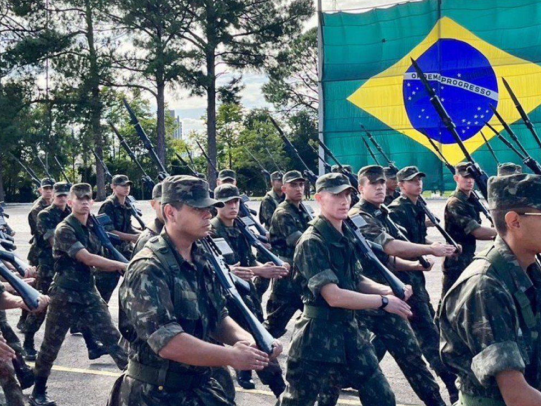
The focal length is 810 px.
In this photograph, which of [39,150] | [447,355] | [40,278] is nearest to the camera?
[447,355]

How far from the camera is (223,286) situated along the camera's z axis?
402cm

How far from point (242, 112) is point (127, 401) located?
49.3 m

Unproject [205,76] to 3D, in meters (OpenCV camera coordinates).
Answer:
(-3.39, -6.65, 42.41)

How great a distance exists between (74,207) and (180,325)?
5045 millimetres

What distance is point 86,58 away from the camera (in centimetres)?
4244

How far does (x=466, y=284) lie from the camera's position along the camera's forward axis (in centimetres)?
300

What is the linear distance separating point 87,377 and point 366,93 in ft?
101

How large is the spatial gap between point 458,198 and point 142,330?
5.45 metres

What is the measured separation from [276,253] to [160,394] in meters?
5.80

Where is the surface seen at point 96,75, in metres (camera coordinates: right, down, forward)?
(-8.96, -6.62, 42.13)

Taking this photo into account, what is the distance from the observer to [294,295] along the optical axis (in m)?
8.60

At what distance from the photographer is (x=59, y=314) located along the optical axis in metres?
7.86

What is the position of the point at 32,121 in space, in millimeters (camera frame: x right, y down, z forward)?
(-12023, -4182, 41727)

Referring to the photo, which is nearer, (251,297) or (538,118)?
(251,297)

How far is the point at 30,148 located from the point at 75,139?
2.79 meters

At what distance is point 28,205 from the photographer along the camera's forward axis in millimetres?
44297

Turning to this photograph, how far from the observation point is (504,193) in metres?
3.08

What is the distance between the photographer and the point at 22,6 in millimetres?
42935

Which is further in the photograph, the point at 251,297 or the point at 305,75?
the point at 305,75

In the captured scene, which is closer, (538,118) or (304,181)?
(304,181)

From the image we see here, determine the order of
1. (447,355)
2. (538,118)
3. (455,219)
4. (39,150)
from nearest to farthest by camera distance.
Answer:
(447,355) < (455,219) < (538,118) < (39,150)

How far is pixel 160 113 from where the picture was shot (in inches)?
1640
